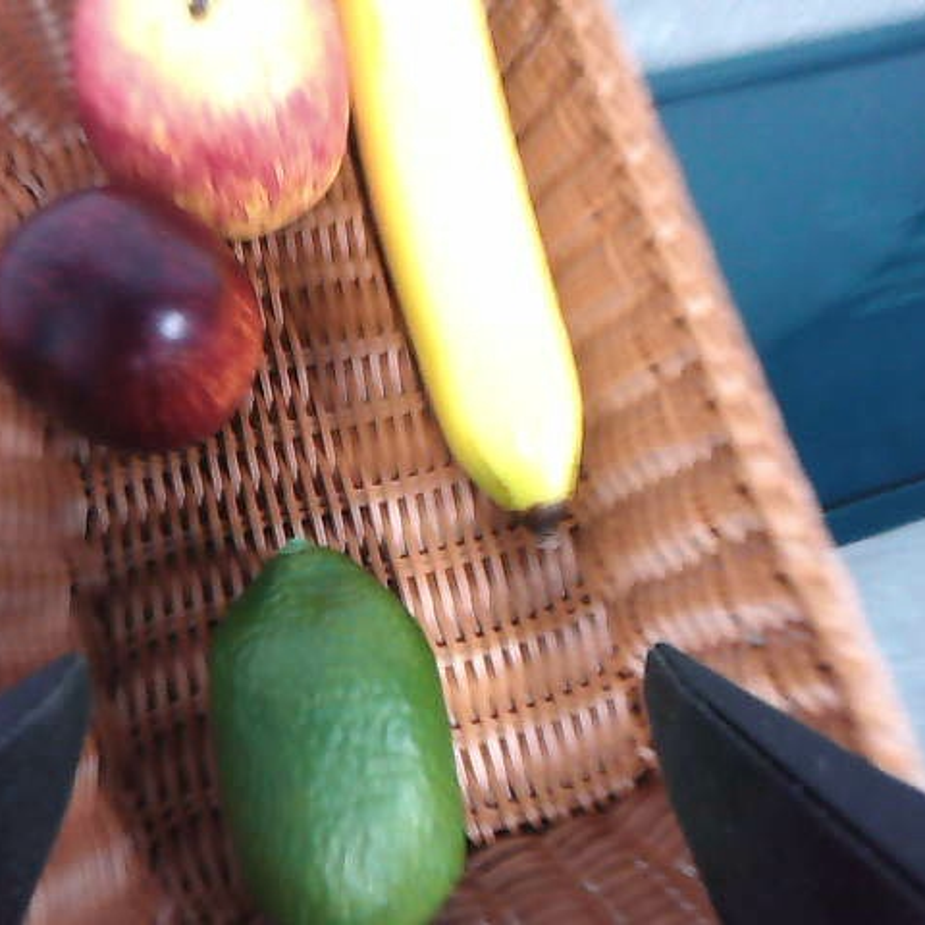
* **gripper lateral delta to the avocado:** 0.9 cm to the left
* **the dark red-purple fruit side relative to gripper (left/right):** left
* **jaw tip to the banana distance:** 13.1 cm
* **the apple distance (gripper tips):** 14.4 cm
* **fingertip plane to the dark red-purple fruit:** 8.4 cm
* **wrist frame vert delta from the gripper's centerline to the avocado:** 4.2 cm down
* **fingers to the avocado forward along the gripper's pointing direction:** 3.8 cm
